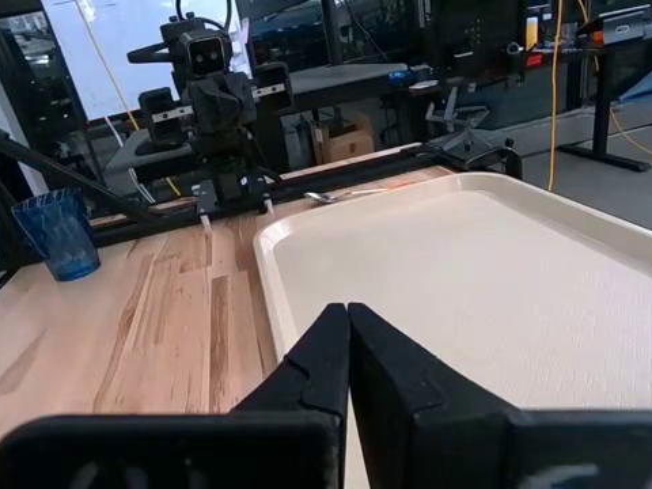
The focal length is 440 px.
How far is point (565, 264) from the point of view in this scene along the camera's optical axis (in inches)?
16.97

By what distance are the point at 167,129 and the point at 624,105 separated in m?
4.904

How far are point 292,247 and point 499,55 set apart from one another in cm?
229.2

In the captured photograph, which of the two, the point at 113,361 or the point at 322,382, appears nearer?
the point at 322,382

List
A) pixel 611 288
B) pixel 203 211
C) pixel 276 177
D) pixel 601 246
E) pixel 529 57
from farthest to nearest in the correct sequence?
pixel 529 57
pixel 276 177
pixel 203 211
pixel 601 246
pixel 611 288

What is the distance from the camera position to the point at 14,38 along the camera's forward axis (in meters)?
2.796

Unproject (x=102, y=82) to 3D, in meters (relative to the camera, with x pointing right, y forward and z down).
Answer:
(-1.417, 2.716, -1.029)

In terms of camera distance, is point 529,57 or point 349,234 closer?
point 349,234

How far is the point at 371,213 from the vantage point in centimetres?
62.9

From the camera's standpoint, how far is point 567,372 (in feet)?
1.009

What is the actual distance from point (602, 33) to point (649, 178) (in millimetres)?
914

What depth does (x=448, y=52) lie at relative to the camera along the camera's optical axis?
236.5cm

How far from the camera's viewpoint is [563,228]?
49.3cm

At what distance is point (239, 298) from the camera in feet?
1.566

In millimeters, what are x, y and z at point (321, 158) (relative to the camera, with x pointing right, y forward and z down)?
(-41, 3538, -693)

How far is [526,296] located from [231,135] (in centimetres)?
47.7

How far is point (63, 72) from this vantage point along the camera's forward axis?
8.623 ft
